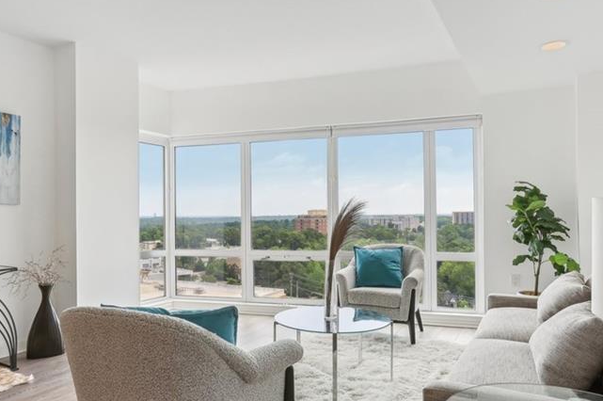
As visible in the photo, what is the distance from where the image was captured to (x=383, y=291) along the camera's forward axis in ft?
14.6

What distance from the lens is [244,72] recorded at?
536cm

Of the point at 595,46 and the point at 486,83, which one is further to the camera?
the point at 486,83

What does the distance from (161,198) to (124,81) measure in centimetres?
191

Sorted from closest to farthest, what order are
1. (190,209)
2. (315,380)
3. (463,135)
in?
1. (315,380)
2. (463,135)
3. (190,209)

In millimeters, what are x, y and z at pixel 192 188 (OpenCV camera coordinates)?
(-1402, -145, 6281)

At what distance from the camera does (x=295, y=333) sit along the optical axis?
14.9ft

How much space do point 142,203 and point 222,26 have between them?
271 cm

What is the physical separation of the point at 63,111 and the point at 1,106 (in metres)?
0.48

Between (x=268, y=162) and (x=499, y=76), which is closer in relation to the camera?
(x=499, y=76)

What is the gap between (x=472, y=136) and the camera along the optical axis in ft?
17.4

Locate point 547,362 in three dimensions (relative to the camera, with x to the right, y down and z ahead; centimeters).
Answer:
(93, 62, 191)

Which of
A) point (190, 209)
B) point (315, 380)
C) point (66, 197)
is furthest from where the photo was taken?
point (190, 209)

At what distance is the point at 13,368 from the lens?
342 centimetres

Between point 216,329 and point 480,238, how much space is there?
398 cm

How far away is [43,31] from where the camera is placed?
3.91m

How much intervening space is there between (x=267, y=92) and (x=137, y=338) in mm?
4673

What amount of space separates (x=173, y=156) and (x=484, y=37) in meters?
4.09

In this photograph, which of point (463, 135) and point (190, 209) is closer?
point (463, 135)

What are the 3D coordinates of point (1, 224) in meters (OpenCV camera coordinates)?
(-2.39, 0.19, 3.80)

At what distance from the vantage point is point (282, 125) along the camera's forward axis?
5781 mm

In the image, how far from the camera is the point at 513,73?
4.39 metres

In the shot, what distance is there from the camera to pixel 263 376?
1770mm
